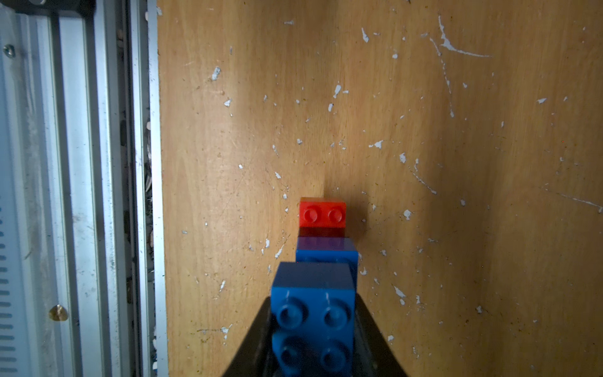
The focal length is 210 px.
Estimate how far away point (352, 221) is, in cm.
20.1
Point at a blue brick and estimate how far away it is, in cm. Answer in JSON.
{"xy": [312, 300], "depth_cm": 7.1}
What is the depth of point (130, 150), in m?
0.216
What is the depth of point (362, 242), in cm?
20.3
